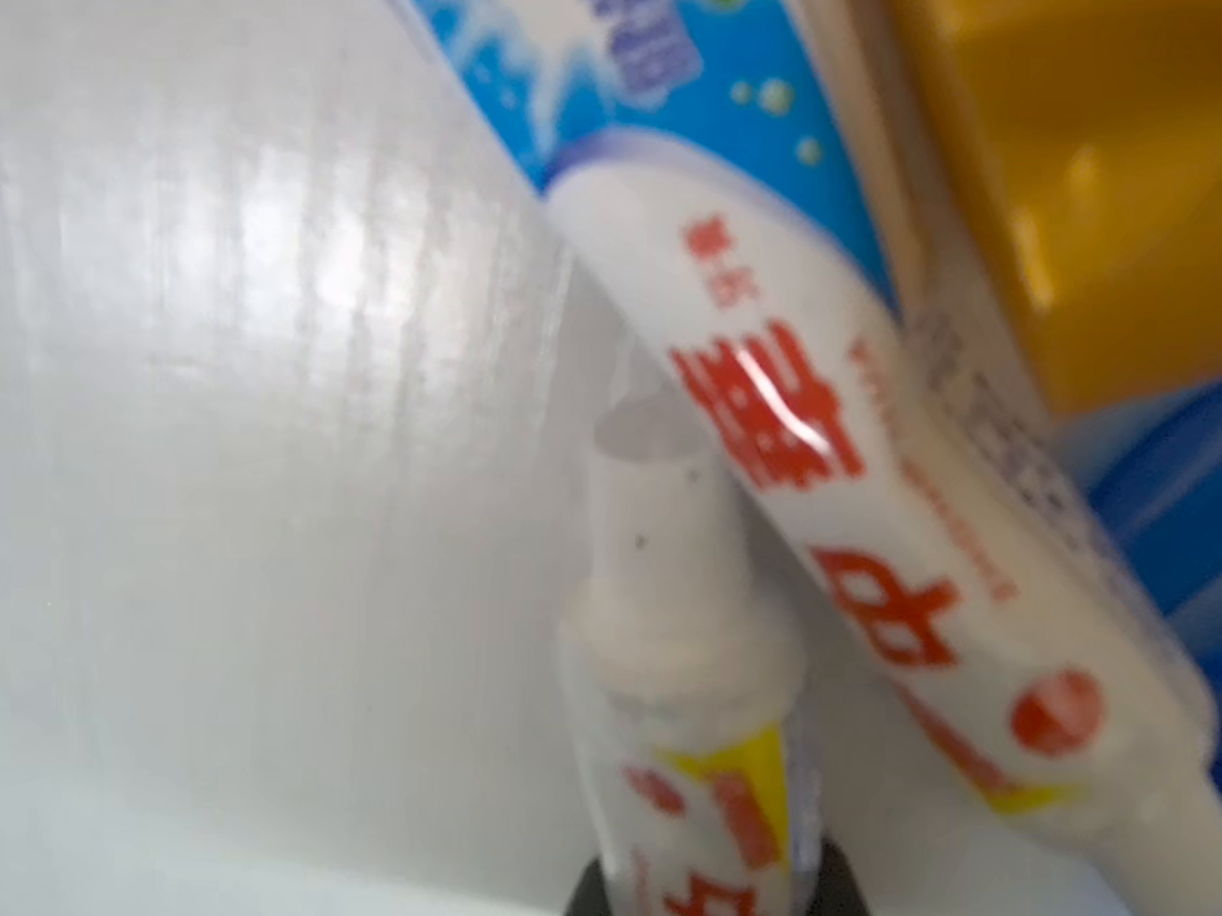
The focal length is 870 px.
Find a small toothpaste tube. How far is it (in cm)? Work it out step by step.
Location: (707, 854)
Opposite edges: (581, 772), (802, 728)
Span in the image = sqrt((802 - 581)^2 + (772 - 728)^2) = 225 px
Actual span: about 1.8 cm
Depth = focal length * actual span / span in the image = 870 * 1.8 / 225 = 7.0 cm
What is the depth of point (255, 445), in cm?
7.6
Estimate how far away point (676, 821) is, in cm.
7.0
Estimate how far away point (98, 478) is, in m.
0.077
